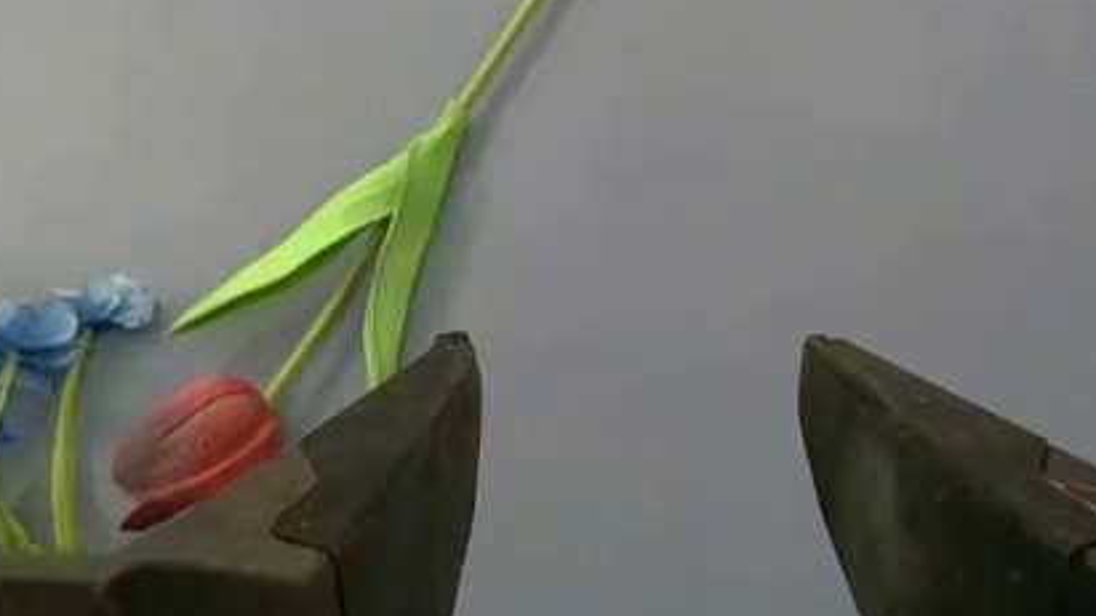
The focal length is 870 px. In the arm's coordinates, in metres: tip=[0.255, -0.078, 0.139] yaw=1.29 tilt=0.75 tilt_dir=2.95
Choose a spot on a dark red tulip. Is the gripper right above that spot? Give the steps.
Dark red tulip: pixel (198, 444)
Where the gripper would land: (646, 489)
Offset right in the image: about -0.121 m
Offset up in the image: about 0.010 m
Image right, in the arm's axes = (cos(yaw), sin(yaw)) = (cos(1.29), sin(1.29)) = (0.277, 0.961)
Image up, in the arm's axes = (-sin(yaw), cos(yaw)) = (-0.961, 0.277)
Move = offset right * image right + offset up * image up = -0.121 * (0.277, 0.961) + 0.010 * (-0.961, 0.277) = (-0.043, -0.114) m
New position = tip + move = (0.255, -0.078) + (-0.043, -0.114) = (0.212, -0.192) m
Length of the move = sqrt((-0.043)^2 + (-0.114)^2) = 0.122 m
Lined up (within 0.02 m)? 0.122 >= 0.02, so no
